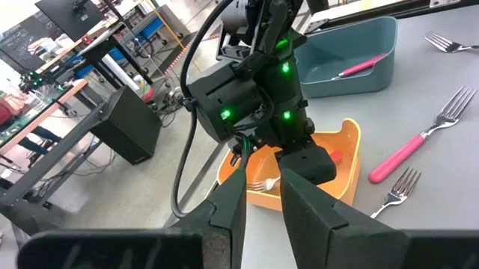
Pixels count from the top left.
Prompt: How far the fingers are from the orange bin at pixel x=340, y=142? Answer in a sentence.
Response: The Euclidean distance from the gripper fingertips to the orange bin at pixel x=340, y=142 is 12.0 in.

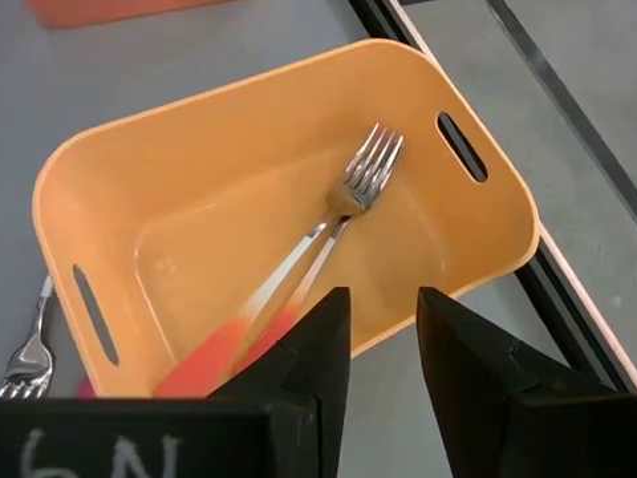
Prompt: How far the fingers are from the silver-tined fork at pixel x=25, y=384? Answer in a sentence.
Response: The Euclidean distance from the gripper fingertips to the silver-tined fork at pixel x=25, y=384 is 8.3 in.

